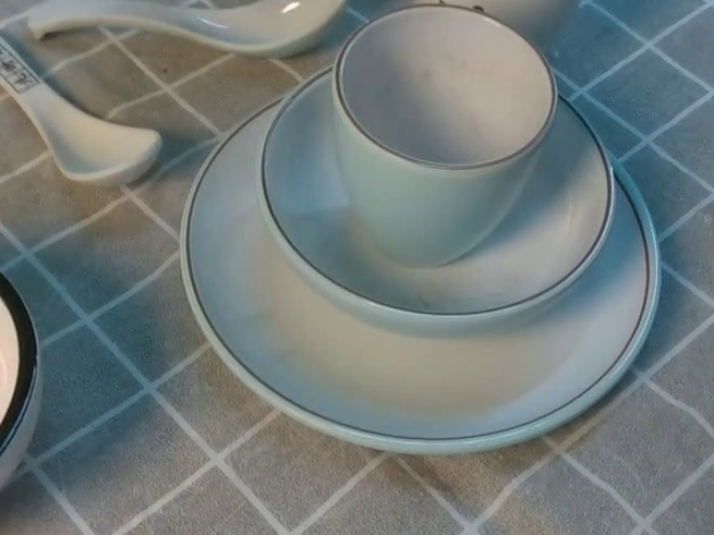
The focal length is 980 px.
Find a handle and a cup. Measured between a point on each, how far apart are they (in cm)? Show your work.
Handle: pixel (68, 13), depth ≈ 44.4 cm
Cup: pixel (446, 97), depth ≈ 34.4 cm
Gap in the image plane ≈ 17.6 cm
Depth gap = 44.4 − 34.4 = 10.0 cm
Distance = √(gap in the image plane² + depth gap²) = √(17.6² + 10.0²) = 20.2 cm
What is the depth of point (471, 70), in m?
0.34
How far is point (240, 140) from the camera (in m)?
0.39
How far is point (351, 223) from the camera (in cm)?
37.8
